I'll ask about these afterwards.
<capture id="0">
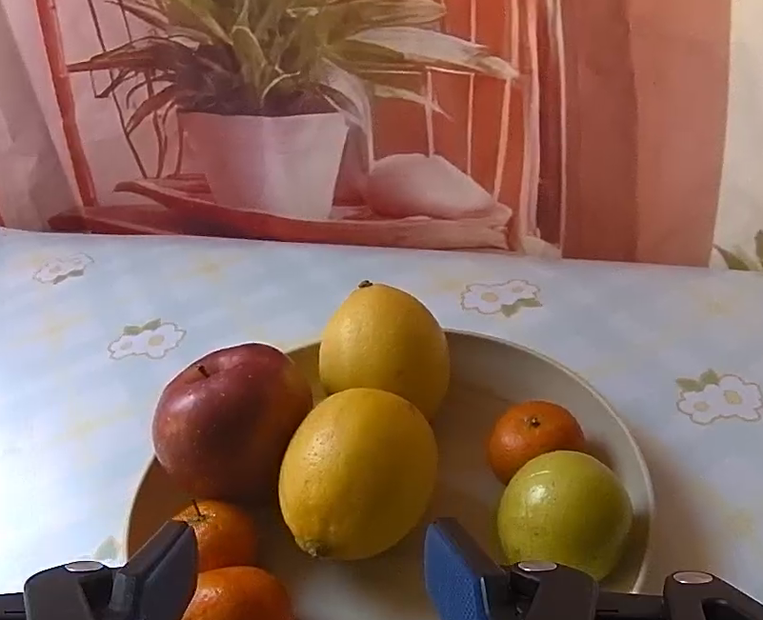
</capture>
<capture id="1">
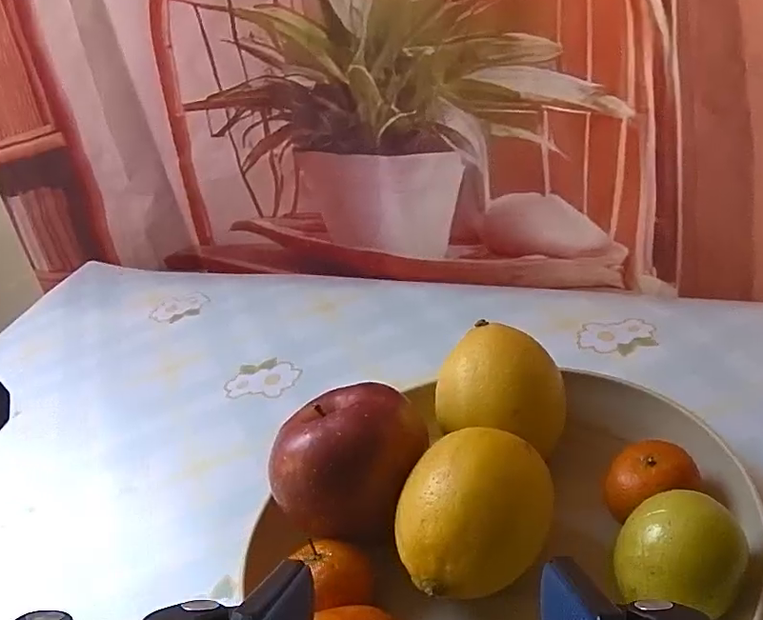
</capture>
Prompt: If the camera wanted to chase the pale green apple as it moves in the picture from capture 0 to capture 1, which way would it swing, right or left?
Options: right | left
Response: right

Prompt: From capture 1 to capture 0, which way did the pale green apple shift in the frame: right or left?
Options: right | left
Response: left

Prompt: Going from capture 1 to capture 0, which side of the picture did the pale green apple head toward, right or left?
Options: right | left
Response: left

